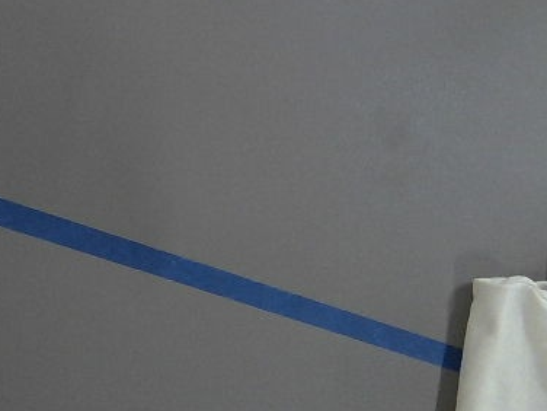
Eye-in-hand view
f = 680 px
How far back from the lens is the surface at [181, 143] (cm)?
It's 27.1 centimeters away.
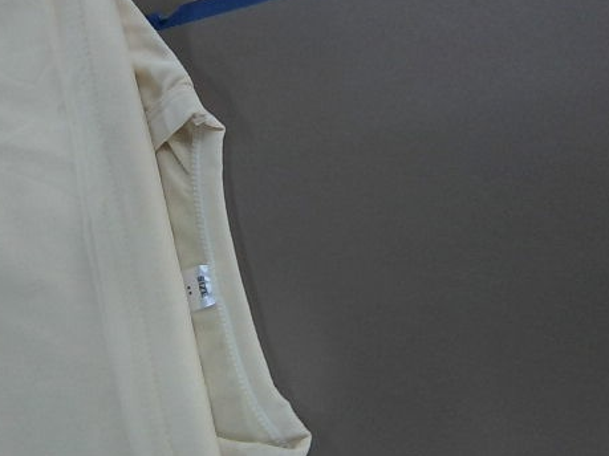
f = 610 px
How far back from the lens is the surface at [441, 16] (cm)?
It's 27.8 centimeters away.
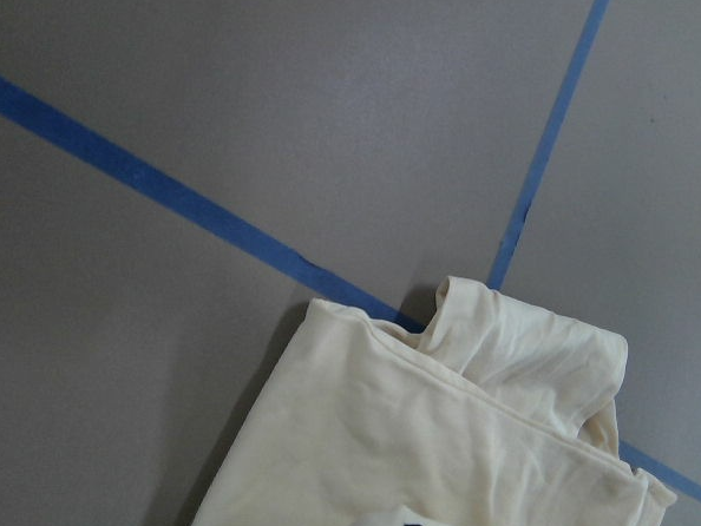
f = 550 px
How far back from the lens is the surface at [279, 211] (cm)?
It's 21.1 centimeters away.
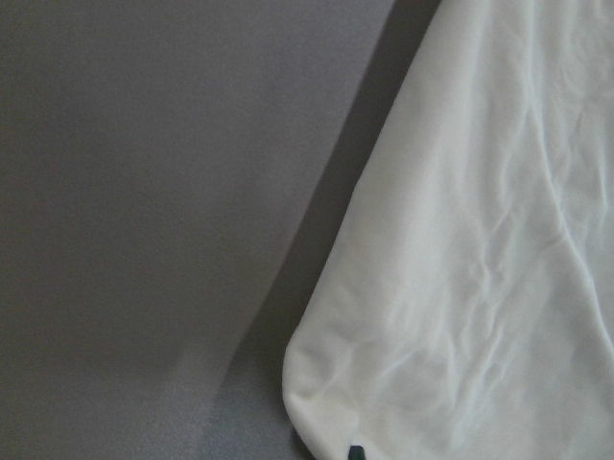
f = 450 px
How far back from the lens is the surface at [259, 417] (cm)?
It's 15.6 centimeters away.
